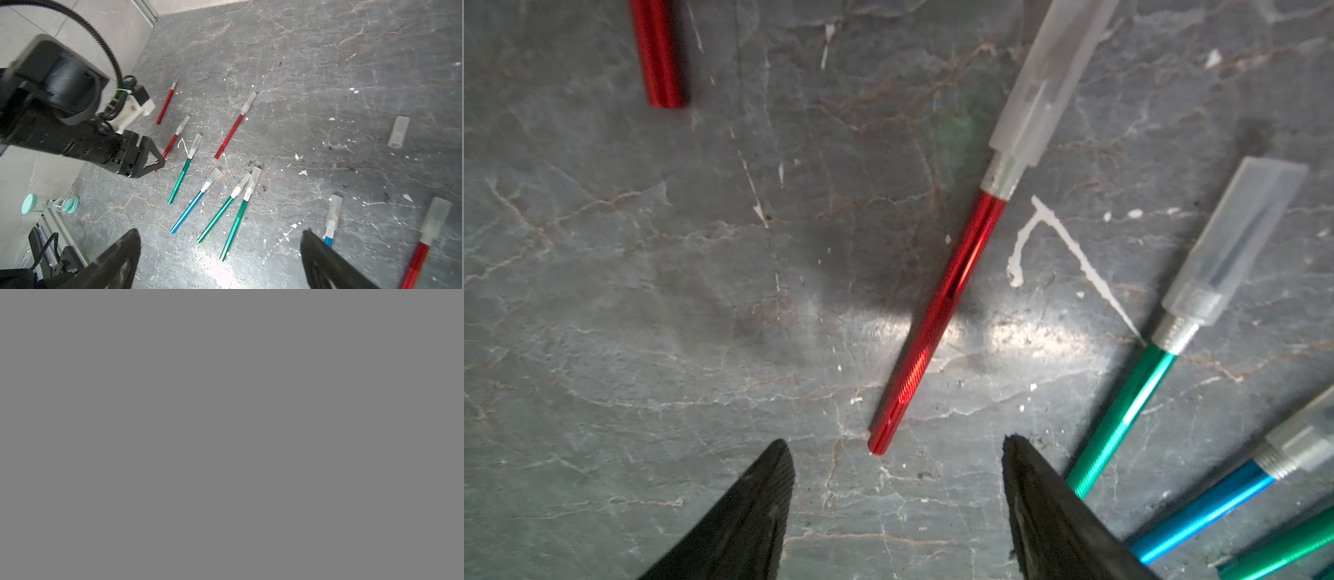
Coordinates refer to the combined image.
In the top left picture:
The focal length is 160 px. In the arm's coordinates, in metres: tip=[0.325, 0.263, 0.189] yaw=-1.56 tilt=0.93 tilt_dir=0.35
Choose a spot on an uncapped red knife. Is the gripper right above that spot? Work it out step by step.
Uncapped red knife: at (166, 103)
Where the gripper would land: (271, 225)
Offset right in the picture ≈ -0.235 m
Offset up in the picture ≈ 0.264 m
Picture right, in the arm's axes = (cos(yaw), sin(yaw)) = (cos(-1.56), sin(-1.56)) = (0.011, -1.000)
Picture up, in the arm's axes = (-sin(yaw), cos(yaw)) = (1.000, 0.011)
Move = offset right × picture right + offset up × picture up = -0.235 × (0.011, -1.000) + 0.264 × (1.000, 0.011) = (0.261, 0.238) m
Goal = tip + move = (0.325, 0.263) + (0.261, 0.238) = (0.586, 0.501) m
Length of the move = √(0.261² + 0.238²) = 0.353 m
Lined up (within 0.02 m)? 0.353 ≥ 0.02, so no
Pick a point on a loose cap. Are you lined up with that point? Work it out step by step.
Loose cap: at (398, 135)
Where the gripper would land: (271, 225)
Offset right in the picture ≈ 0.172 m
Offset up in the picture ≈ 0.102 m
Picture right, in the arm's axes = (cos(yaw), sin(yaw)) = (cos(-1.56), sin(-1.56)) = (0.011, -1.000)
Picture up, in the arm's axes = (-sin(yaw), cos(yaw)) = (1.000, 0.011)
Move = offset right × picture right + offset up × picture up = 0.172 × (0.011, -1.000) + 0.102 × (1.000, 0.011) = (0.104, -0.171) m
Goal = tip + move = (0.325, 0.263) + (0.104, -0.171) = (0.429, 0.092) m
Length of the move = √(0.104² + (-0.171)²) = 0.200 m
Lined up (within 0.02 m)? 0.200 ≥ 0.02, so no
